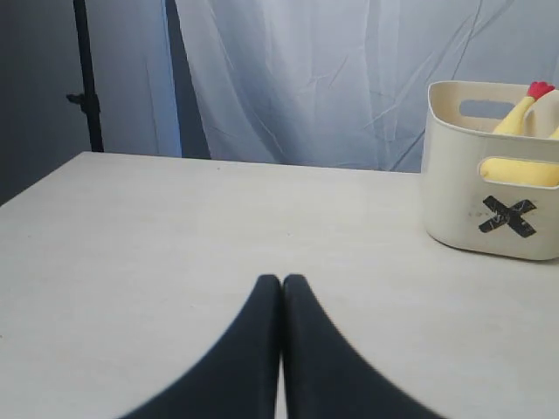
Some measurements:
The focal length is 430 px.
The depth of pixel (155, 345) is 35.9 centimeters.
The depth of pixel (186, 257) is 46.9 centimeters.
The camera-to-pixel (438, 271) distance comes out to 45.6 centimeters.
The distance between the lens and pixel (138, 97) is 103.9 centimeters.
